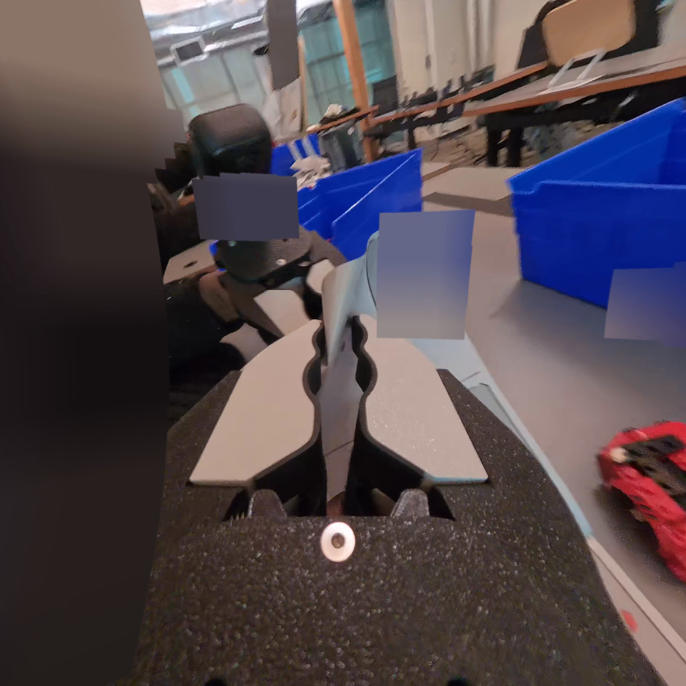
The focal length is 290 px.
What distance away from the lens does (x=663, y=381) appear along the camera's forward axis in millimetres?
187

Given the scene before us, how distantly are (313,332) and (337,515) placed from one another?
0.423ft

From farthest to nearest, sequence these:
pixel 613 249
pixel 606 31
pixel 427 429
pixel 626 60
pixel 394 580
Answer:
pixel 626 60, pixel 606 31, pixel 613 249, pixel 427 429, pixel 394 580

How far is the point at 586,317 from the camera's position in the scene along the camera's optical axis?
24.4 cm

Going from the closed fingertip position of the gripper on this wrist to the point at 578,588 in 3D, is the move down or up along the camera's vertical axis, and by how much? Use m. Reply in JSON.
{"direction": "down", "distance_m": 0.050}

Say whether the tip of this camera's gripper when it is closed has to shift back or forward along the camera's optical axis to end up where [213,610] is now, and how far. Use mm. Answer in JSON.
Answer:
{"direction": "back", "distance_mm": 101}

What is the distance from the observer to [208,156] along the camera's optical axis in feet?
0.50

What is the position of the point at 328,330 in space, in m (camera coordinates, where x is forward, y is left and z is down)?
(0.126, 0.006, -0.005)

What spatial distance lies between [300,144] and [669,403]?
1.28 meters

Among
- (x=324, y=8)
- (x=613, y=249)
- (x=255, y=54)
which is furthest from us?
(x=324, y=8)

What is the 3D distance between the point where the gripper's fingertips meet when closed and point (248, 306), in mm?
88

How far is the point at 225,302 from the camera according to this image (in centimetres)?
26.5

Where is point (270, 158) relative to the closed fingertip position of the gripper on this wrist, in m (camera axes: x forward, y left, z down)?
(0.034, 0.044, -0.104)

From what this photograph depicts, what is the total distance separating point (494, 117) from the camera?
5.740 feet

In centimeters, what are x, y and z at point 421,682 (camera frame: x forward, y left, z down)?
(3.7, -1.0, 4.3)

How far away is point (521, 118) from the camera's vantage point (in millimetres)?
1605

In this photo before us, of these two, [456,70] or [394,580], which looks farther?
[456,70]

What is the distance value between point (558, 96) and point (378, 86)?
4052mm

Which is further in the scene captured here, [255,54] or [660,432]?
[255,54]

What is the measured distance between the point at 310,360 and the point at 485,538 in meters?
0.07

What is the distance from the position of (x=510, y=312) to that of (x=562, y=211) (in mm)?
90

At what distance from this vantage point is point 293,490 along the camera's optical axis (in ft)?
0.24

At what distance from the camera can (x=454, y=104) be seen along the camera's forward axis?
6.583 ft

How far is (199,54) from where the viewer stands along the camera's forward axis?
464.5 cm

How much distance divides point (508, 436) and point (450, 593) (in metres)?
0.04

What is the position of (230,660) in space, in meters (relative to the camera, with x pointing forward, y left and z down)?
(0.038, 0.015, 0.042)
